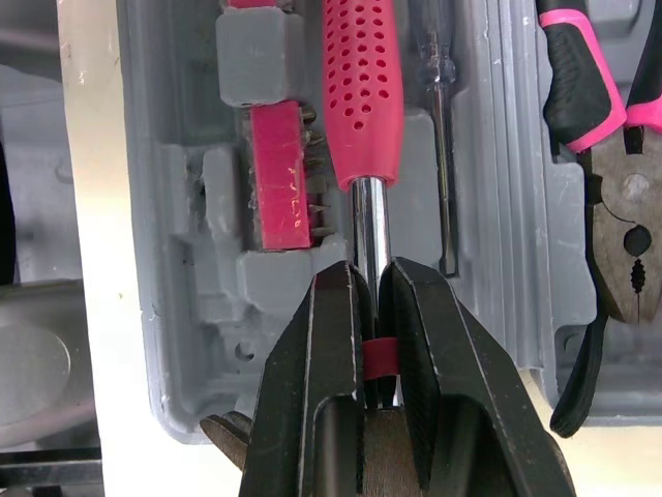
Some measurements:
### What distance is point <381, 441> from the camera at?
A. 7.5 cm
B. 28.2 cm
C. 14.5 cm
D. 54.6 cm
A.

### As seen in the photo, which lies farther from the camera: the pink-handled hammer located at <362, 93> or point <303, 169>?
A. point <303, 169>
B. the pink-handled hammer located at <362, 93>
A.

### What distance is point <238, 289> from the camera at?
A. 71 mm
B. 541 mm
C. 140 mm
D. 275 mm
C.

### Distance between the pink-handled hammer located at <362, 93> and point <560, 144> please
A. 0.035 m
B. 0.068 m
B.

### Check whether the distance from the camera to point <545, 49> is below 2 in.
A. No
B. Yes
A.

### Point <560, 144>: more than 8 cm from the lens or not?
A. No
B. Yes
B.

